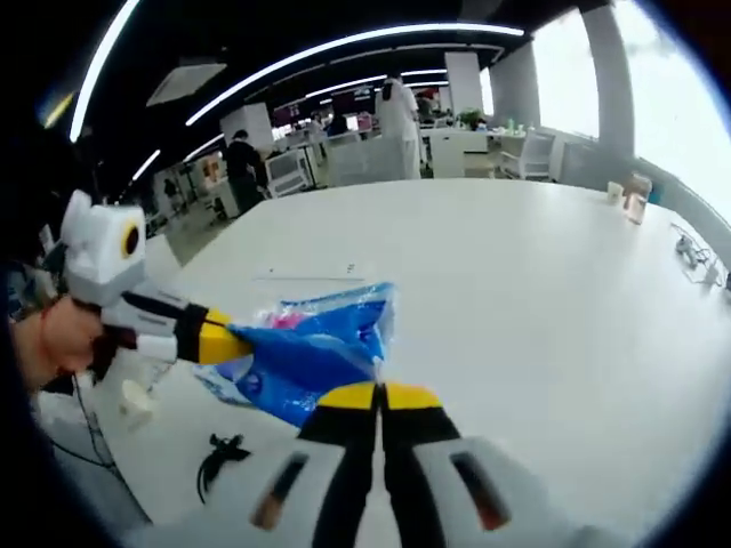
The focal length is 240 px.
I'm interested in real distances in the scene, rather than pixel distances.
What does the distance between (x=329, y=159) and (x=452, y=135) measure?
75.99 inches

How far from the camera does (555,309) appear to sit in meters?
0.28

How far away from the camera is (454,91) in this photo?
3738 mm

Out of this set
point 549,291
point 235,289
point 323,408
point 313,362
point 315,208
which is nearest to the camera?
point 323,408

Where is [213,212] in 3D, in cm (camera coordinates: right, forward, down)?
(-336.2, 400.2, -134.2)

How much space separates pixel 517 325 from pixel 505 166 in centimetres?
245.2

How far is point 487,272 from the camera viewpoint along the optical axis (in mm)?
382

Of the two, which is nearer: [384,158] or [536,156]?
[384,158]

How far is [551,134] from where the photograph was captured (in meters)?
1.65

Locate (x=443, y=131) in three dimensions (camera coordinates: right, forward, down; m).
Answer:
(0.809, 2.373, -1.726)

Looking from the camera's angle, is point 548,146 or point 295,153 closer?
point 548,146

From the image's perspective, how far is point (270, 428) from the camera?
22.7 centimetres

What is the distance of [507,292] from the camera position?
33.6 cm

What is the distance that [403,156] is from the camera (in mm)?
1099

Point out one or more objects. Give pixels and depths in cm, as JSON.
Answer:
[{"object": "table", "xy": [514, 285], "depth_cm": 34.3}]

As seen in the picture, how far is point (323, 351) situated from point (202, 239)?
14.550 ft

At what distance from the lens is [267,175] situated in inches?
97.46

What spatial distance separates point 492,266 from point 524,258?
0.08 m
